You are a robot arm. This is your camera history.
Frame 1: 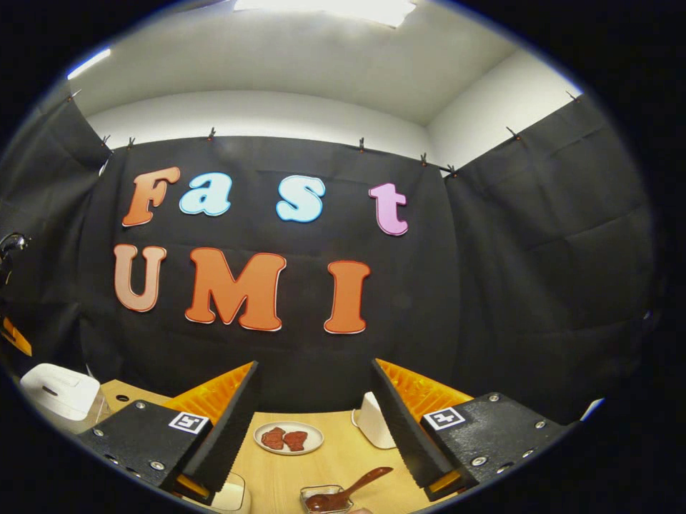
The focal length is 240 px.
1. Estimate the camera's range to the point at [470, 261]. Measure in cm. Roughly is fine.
around 95 cm
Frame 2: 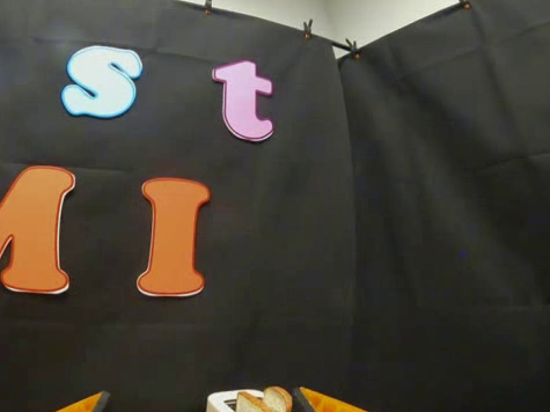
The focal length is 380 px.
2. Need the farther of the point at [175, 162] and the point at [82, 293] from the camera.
the point at [175, 162]
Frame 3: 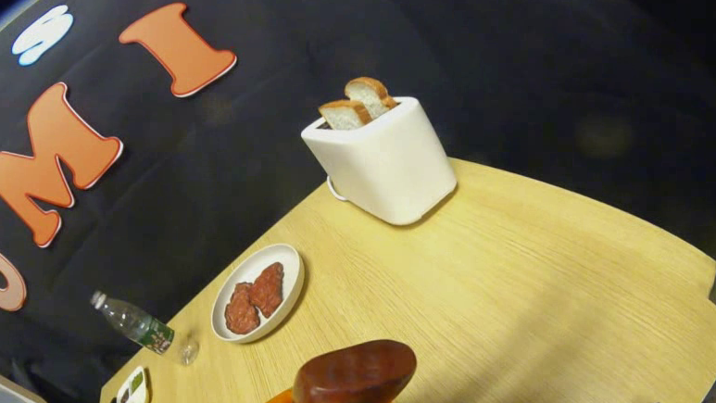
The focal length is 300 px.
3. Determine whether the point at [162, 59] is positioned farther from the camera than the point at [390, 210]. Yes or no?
yes
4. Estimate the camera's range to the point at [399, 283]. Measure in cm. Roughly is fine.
around 34 cm
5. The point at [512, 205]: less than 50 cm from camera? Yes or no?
yes
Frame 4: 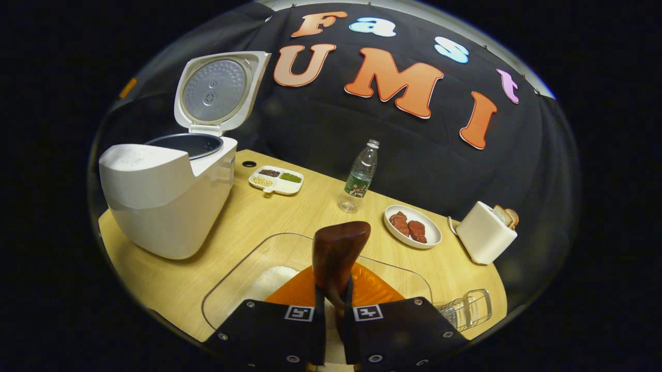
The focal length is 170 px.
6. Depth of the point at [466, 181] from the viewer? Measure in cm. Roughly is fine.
around 60 cm
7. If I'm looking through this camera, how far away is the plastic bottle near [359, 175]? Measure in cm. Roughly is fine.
around 43 cm
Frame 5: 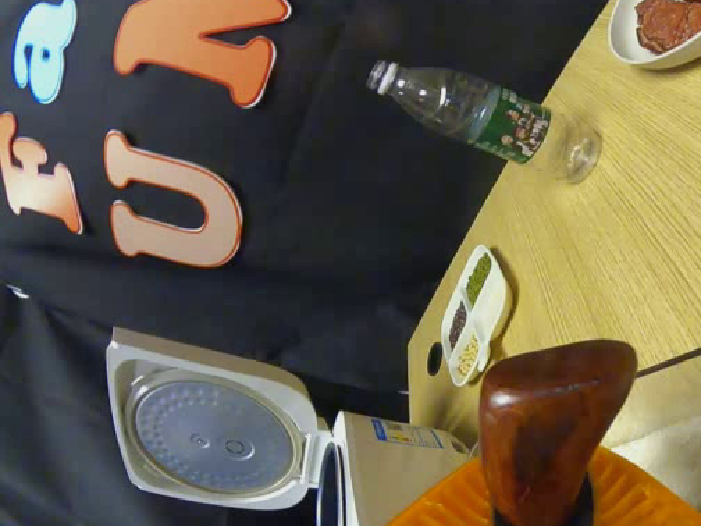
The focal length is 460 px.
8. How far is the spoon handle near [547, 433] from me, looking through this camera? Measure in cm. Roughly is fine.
around 8 cm
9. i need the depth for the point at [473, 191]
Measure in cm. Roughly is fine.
around 73 cm
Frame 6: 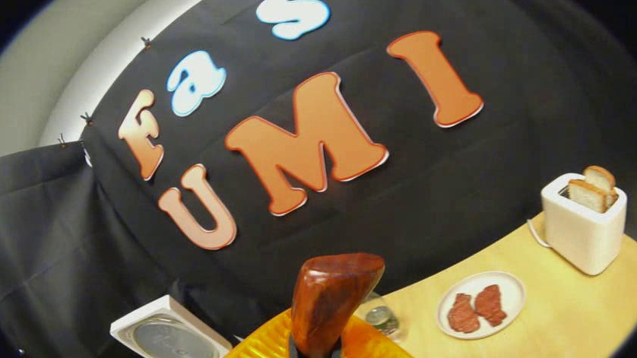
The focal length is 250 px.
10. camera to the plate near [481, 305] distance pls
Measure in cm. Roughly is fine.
around 37 cm
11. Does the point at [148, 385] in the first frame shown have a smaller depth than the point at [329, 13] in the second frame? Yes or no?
yes
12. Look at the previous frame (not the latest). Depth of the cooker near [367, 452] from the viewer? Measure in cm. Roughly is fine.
around 35 cm
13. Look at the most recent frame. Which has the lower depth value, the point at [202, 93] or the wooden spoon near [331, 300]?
the wooden spoon near [331, 300]
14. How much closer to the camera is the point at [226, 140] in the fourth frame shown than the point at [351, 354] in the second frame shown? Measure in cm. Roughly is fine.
71 cm
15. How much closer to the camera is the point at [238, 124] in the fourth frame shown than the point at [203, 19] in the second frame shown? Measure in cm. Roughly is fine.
73 cm
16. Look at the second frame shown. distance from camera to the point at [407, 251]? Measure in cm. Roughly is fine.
around 95 cm
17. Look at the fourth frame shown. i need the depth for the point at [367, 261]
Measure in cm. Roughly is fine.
around 31 cm
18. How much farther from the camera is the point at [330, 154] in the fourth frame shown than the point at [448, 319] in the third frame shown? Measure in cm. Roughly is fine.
46 cm
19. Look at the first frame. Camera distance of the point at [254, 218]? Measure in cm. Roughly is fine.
around 84 cm
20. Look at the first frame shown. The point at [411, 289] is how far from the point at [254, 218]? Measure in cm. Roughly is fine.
around 74 cm
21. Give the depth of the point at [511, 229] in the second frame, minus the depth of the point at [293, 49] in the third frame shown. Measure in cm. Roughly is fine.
11 cm
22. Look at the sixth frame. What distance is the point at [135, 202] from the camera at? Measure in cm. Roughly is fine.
around 81 cm
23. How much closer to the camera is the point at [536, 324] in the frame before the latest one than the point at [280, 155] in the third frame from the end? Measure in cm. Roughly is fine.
40 cm
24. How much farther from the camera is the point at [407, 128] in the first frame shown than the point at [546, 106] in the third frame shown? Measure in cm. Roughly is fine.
141 cm
